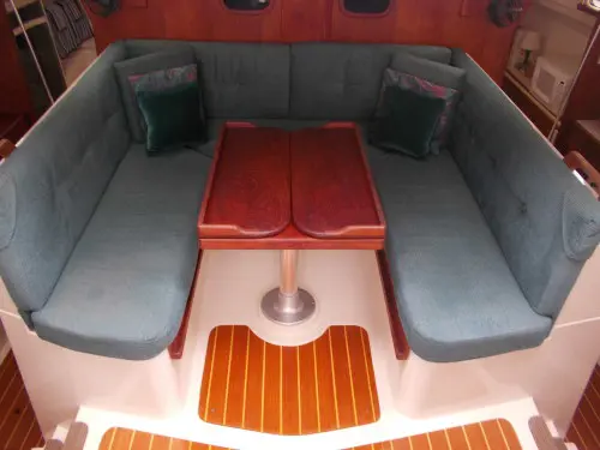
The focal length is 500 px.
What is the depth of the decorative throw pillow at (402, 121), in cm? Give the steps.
Endpoints: (415, 91), (395, 151)
Physical size ≈ 31.7 cm
Apparent size = √((415 − 395)² + (151 − 91)²) = 63 px
Distance = focal length × physical size ÷ apparent size = 500 × 31.7 ÷ 63 = 251.6 cm
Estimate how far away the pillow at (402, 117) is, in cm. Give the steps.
Endpoints: (376, 113), (435, 130)
Physical size ≈ 30.8 cm
Apparent size = √((435 − 376)² + (130 − 113)²) = 61 px
Distance = focal length × physical size ÷ apparent size = 500 × 30.8 ÷ 61 = 252.5 cm
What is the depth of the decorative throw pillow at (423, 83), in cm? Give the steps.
Endpoints: (459, 67), (431, 153)
Physical size ≈ 46.2 cm
Apparent size = √((459 − 431)² + (153 − 67)²) = 90 px
Distance = focal length × physical size ÷ apparent size = 500 × 46.2 ÷ 90 = 256.7 cm
